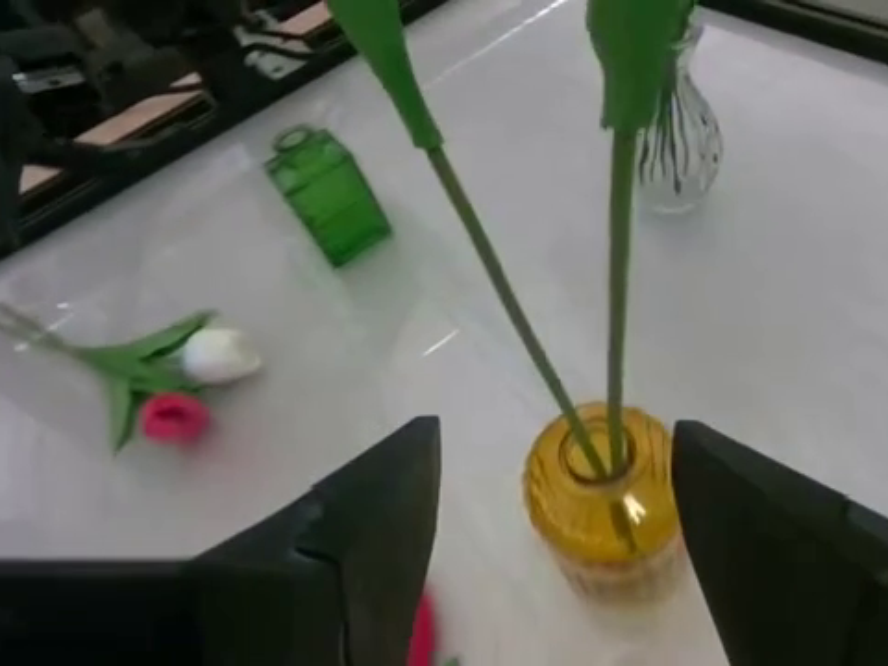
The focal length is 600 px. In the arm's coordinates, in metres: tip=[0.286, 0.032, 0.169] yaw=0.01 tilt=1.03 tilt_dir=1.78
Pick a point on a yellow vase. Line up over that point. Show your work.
Yellow vase: pixel (598, 498)
Spot straight below the gripper: (666, 626)
Offset right in the picture ~ -0.009 m
Offset up in the picture ~ 0.024 m
Picture right, in the arm's axes = (cos(yaw), sin(yaw)) = (cos(0.01), sin(0.01)) = (1.000, 0.010)
Picture up, in the arm's axes = (-sin(yaw), cos(yaw)) = (-0.010, 1.000)
Move = offset right * picture right + offset up * picture up = -0.009 * (1.000, 0.010) + 0.024 * (-0.010, 1.000) = (-0.009, 0.024) m
Goal = tip + move = (0.286, 0.032) + (-0.009, 0.024) = (0.277, 0.056) m
Distance to move = sqrt((-0.009)**2 + 0.024**2) = 0.026 m
Lined up before moving (within 0.02 m)? 0.026 >= 0.02, so no
